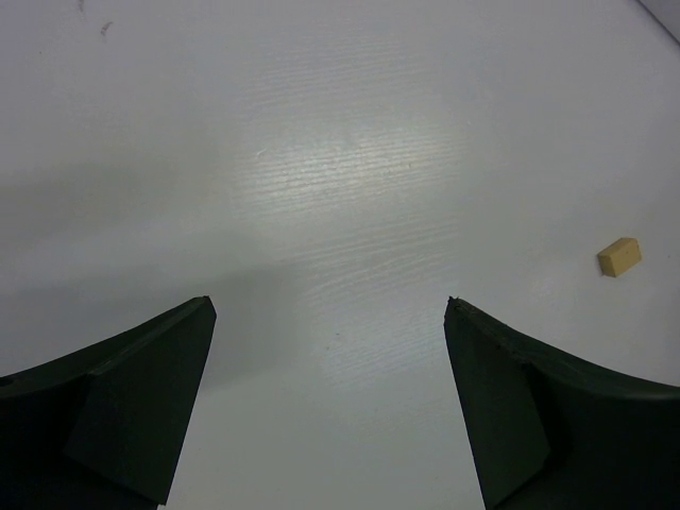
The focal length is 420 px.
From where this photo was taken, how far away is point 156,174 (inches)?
9.3

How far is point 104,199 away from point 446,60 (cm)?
23.5

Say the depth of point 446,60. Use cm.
28.5

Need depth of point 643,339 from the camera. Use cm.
39.0

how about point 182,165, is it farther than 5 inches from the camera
Yep.

